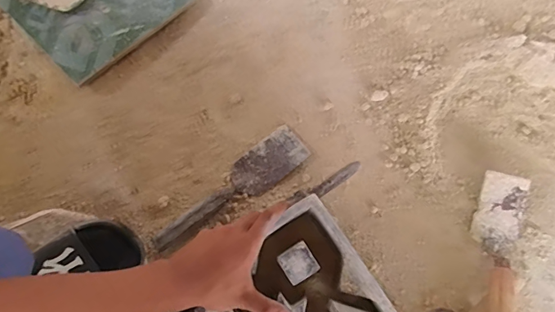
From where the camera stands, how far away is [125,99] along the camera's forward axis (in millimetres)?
670

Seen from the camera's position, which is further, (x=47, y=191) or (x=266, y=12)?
(x=266, y=12)

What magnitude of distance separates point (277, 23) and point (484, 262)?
20.31 inches

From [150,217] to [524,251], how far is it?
578 mm

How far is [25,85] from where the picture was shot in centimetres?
67.0

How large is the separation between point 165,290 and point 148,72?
414 mm

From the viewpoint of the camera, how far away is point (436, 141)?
0.651m

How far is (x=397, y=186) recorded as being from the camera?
2.097 feet

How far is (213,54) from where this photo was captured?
705 mm

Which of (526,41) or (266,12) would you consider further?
(266,12)

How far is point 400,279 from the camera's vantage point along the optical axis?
1.974ft

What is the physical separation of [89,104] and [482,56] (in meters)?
0.643

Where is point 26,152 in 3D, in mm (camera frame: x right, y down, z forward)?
(-396, -5, 634)

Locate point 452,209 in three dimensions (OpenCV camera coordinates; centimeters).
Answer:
(27.3, 8.4, 62.9)

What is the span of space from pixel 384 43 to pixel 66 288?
0.599 m

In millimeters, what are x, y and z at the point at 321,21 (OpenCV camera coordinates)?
(78, -241, 719)

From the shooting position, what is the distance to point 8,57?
2.219 ft

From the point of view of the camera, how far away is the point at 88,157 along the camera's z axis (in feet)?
2.096

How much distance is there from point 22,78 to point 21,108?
54mm

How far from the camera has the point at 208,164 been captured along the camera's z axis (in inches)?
25.52
